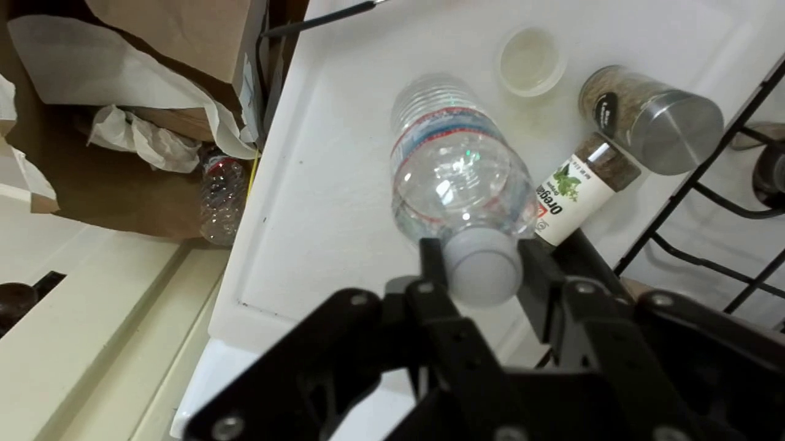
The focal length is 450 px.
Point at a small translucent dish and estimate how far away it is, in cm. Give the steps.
Location: (531, 60)
Edges: (504, 44), (557, 82)
Size in the image = sqrt((557 - 504)^2 + (82 - 44)^2) = 65 px
Physical size: about 4.4 cm
Distance from the camera = focal length * physical size / size in the image = 450 * 4.4 / 65 = 30.5 cm
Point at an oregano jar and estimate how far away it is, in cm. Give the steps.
Location: (582, 192)
Edges: (557, 168), (597, 210)
Size in the image = sqrt((597 - 557)^2 + (210 - 168)^2) = 58 px
Physical size: about 4.0 cm
Distance from the camera = focal length * physical size / size in the image = 450 * 4.0 / 58 = 31.0 cm
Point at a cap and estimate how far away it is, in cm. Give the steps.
Location: (487, 275)
Edges: (476, 226), (490, 305)
Size in the image = sqrt((490 - 476)^2 + (305 - 226)^2) = 80 px
Physical size: about 2.8 cm
Distance from the camera = focal length * physical size / size in the image = 450 * 2.8 / 80 = 15.8 cm
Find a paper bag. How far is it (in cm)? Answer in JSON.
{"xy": [135, 201], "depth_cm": 58.4}
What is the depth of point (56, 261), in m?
0.711
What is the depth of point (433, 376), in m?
0.095
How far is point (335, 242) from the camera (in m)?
0.380
